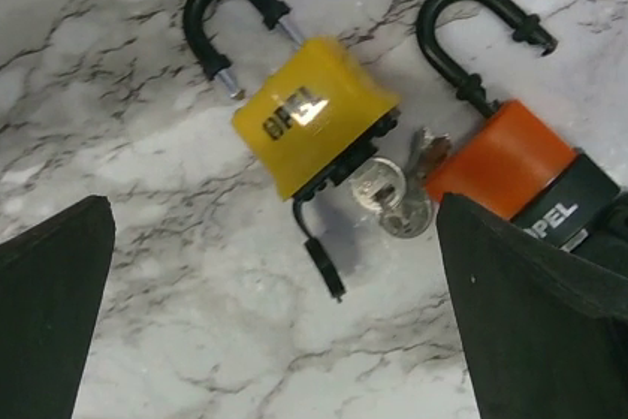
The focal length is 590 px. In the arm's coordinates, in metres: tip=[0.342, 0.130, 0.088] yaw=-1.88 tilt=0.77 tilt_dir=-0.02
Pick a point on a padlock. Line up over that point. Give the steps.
Padlock: pixel (313, 123)
Where the gripper would land: (313, 178)
Offset right in the image ≈ 0.000 m
Offset up in the image ≈ 0.018 m
Image right, in the arm's axes = (cos(yaw), sin(yaw)) = (cos(-1.88), sin(-1.88)) = (-0.304, -0.953)
Image up, in the arm's axes = (-sin(yaw), cos(yaw)) = (0.953, -0.304)
Move = offset right × image right + offset up × image up = 0.000 × (-0.304, -0.953) + 0.018 × (0.953, -0.304) = (0.017, -0.005) m
New position = tip + move = (0.342, 0.130) + (0.017, -0.005) = (0.359, 0.125) m
Length of the move = √(0.017² + (-0.005)²) = 0.018 m
Lined up before moving (within 0.02 m)? 0.018 < 0.02, so yes
